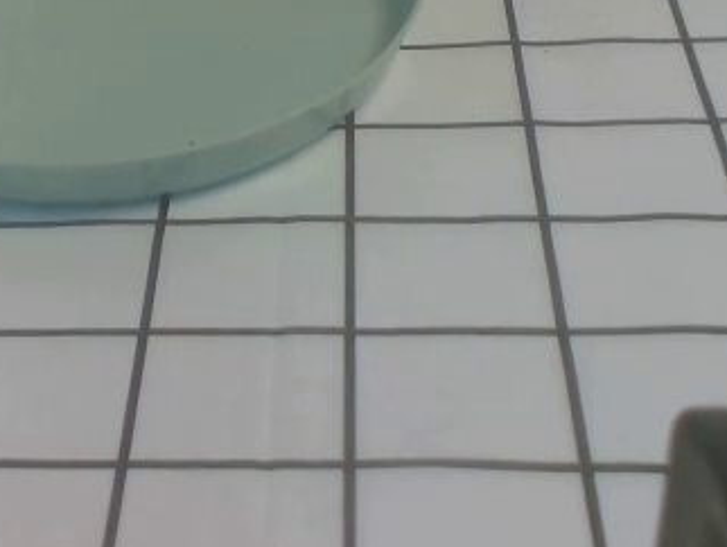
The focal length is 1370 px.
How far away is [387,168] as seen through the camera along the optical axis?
0.361m

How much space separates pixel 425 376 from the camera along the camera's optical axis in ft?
1.001

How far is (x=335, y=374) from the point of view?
0.306m

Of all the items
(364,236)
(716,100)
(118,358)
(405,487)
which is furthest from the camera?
(716,100)

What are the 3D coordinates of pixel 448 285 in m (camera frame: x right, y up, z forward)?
(0.020, -0.003, 0.327)

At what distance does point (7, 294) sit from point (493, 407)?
11.9 centimetres

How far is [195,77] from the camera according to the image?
38.9 cm

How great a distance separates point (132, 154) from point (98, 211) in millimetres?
23

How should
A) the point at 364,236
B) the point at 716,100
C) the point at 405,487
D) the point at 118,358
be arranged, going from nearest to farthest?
1. the point at 405,487
2. the point at 118,358
3. the point at 364,236
4. the point at 716,100

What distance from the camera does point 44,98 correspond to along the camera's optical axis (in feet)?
1.255

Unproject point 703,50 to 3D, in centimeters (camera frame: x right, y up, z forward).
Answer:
(9.7, 6.4, 40.2)

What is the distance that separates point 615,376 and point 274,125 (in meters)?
0.106

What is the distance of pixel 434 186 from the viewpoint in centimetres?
35.6

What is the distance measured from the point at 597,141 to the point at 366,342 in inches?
3.85

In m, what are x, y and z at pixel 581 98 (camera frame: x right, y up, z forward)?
(0.060, 0.048, 0.384)

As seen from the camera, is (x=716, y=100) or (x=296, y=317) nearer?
(x=296, y=317)

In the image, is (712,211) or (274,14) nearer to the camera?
(712,211)

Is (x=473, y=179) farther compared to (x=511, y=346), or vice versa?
(x=473, y=179)

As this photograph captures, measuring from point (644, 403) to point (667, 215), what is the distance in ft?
0.213

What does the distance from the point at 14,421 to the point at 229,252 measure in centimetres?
7.1

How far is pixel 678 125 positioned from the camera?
37.5cm

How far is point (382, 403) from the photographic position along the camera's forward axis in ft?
0.980

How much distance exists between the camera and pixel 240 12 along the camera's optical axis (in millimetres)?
413
